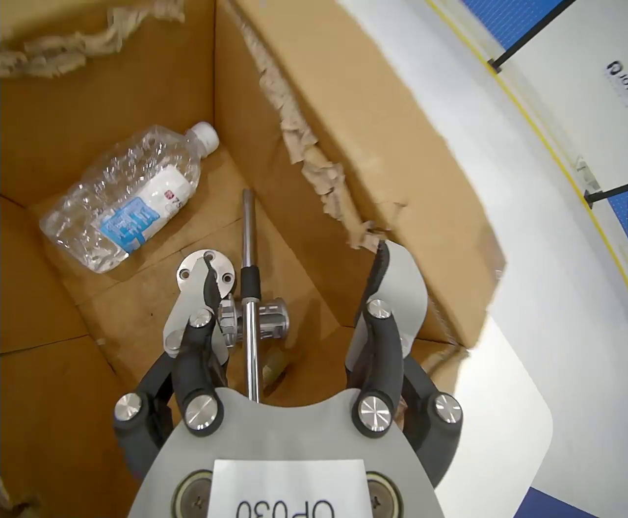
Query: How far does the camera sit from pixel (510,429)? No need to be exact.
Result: 0.33 metres
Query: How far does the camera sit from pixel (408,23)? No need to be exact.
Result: 1.57 metres
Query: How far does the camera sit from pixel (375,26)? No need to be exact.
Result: 1.44 metres
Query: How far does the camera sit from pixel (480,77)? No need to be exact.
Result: 1.69 metres
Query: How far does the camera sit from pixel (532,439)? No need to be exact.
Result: 0.34 metres
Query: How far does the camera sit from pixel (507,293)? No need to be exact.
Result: 1.28 metres
